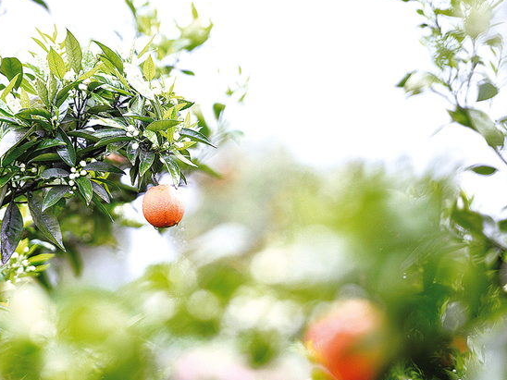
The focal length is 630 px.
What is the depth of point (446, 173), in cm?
46.1
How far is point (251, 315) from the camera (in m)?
0.49
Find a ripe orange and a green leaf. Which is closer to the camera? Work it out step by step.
Ripe orange: pixel (350, 343), depth ≈ 48.9 cm
Green leaf: pixel (10, 231), depth ≈ 110.3 cm
Comparison: 48.9 < 110.3
Answer: ripe orange
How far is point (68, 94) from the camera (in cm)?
107.7
